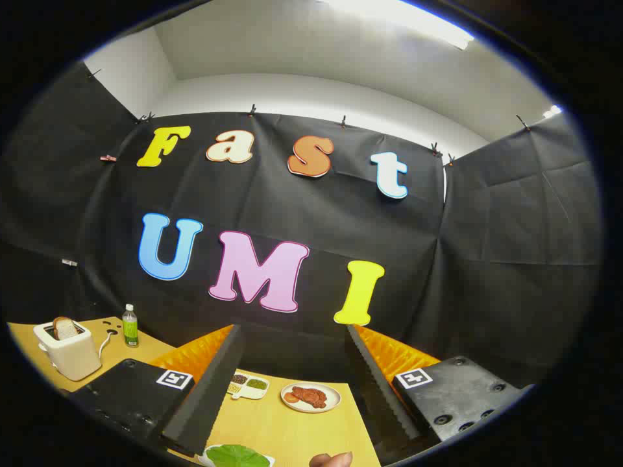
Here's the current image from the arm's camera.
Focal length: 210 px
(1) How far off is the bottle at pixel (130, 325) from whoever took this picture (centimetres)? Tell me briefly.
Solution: Seen from the camera, the bottle at pixel (130, 325) lies at a depth of 50.3 cm.
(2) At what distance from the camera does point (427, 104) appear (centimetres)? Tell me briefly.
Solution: Along the camera's viewing axis, point (427, 104) is 127.0 cm out.
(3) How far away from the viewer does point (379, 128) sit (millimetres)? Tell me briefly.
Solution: The distance from the camera to point (379, 128) is 1114 mm.
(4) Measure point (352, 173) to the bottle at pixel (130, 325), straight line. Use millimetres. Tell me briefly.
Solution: The straight-line distance between point (352, 173) and the bottle at pixel (130, 325) is 1213 mm.
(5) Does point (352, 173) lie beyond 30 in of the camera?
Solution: yes
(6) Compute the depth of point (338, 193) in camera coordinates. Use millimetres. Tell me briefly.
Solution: Looking through the camera, point (338, 193) is about 916 mm away.
